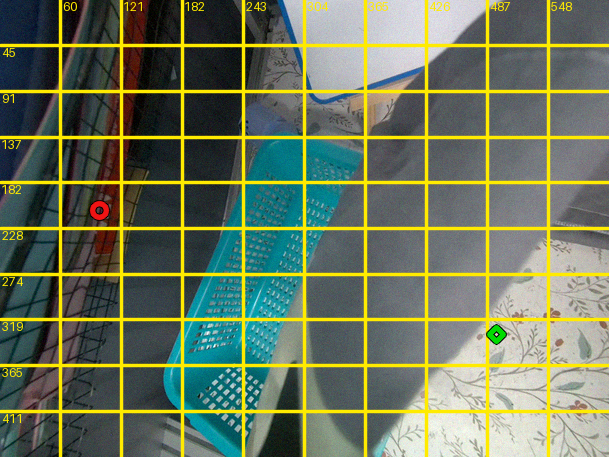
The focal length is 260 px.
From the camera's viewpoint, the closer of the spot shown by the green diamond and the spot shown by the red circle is the spot shown by the red circle.
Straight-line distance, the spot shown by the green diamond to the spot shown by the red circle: 41.5 centimeters.
